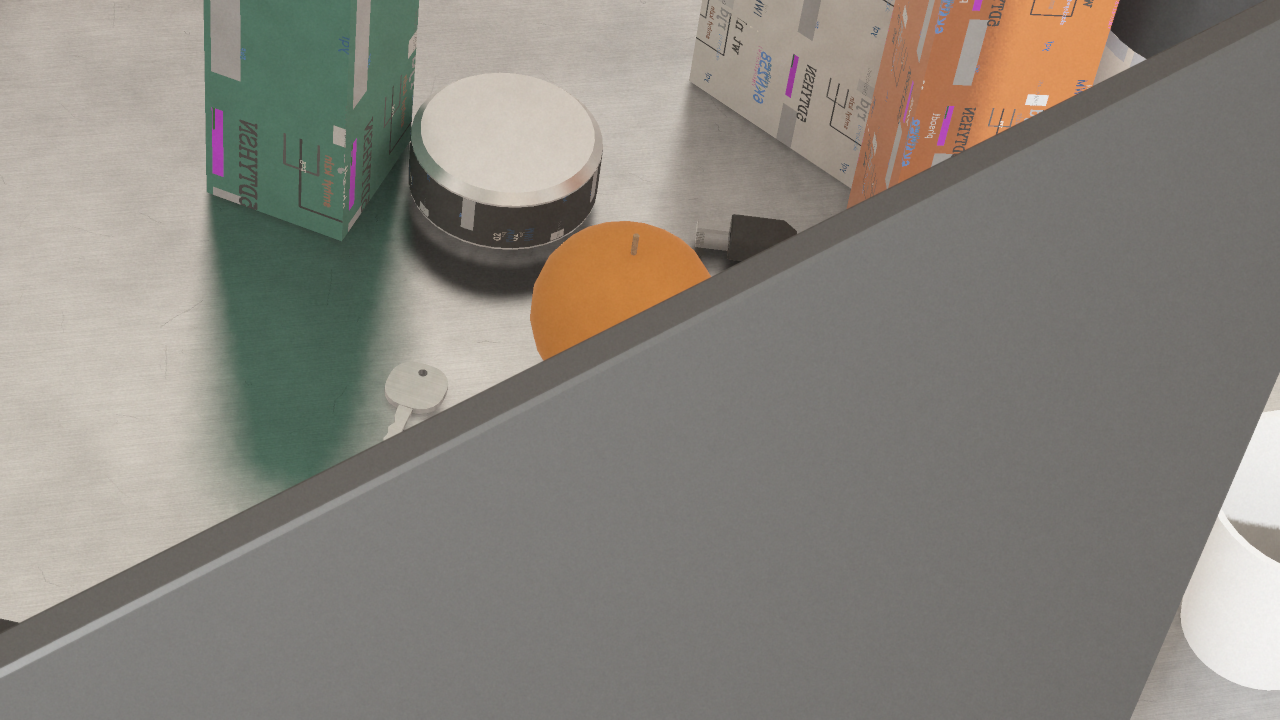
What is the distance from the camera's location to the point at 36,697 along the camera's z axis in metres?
0.439

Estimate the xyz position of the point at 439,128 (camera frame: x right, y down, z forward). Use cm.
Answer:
(-8.8, -10.2, 116.6)

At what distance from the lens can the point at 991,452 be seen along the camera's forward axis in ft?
2.065

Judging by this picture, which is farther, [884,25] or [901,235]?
[884,25]

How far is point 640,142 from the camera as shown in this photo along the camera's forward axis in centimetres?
122.5

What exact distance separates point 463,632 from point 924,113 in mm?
595

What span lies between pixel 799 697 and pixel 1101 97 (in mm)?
179

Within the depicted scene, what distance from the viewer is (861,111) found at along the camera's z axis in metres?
1.187

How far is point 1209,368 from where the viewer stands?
0.685 m

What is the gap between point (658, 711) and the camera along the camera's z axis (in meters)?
0.604

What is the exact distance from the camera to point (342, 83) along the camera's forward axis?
1094 mm

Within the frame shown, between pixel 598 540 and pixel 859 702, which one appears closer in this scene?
pixel 598 540

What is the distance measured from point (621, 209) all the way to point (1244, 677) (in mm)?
346

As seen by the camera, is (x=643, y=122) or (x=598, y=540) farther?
(x=643, y=122)

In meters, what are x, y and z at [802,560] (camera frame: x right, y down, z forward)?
(0.037, 0.045, 0.600)

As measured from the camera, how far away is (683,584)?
56.9 centimetres

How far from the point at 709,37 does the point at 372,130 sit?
17.7 centimetres
